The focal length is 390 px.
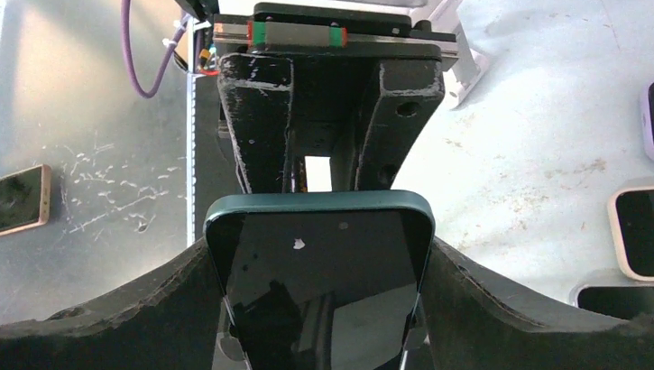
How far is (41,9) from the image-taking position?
23.57 inches

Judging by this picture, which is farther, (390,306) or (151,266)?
(151,266)

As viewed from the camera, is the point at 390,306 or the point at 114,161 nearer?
the point at 390,306

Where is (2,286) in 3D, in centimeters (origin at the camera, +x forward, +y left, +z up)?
(48.3, 41.3, -12.9)

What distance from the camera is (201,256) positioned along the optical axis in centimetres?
11.5

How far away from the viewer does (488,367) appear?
8.2 centimetres

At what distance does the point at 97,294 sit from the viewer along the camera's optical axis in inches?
17.37

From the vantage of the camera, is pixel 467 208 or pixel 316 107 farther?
pixel 467 208

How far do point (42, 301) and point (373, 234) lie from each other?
0.51m

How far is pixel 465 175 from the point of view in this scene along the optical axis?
36.7 centimetres

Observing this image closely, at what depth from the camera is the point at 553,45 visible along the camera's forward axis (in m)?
0.38

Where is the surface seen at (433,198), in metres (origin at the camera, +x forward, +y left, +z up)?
(0.370, -0.101, -0.013)

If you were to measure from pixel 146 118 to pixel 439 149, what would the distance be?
13.99 inches

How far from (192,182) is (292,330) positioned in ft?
1.10

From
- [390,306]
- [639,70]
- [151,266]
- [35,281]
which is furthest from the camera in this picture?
[35,281]

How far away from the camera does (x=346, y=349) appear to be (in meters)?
0.15

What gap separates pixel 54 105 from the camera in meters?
0.54

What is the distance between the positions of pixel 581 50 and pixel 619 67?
35mm

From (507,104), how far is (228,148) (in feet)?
0.96

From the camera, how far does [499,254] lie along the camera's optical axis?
13.48 inches

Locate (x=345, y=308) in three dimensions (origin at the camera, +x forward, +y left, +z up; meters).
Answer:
(0.137, -0.007, -0.044)

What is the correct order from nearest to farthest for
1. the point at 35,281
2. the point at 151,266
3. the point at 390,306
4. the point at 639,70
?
the point at 390,306
the point at 639,70
the point at 151,266
the point at 35,281

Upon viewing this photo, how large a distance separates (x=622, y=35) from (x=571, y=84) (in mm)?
64
